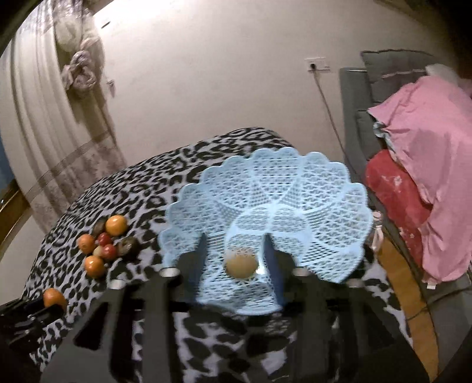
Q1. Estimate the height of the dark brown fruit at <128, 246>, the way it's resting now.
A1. 2.1 cm.

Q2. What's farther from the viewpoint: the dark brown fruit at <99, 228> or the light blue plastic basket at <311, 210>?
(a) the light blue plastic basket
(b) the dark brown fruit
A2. b

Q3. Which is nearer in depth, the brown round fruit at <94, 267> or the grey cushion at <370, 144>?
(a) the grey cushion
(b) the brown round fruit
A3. b

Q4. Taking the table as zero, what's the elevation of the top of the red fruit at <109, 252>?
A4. 1.8 cm.

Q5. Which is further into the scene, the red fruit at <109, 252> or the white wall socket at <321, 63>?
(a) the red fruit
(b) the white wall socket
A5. b

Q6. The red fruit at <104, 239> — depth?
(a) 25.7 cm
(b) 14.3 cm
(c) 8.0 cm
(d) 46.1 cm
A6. a

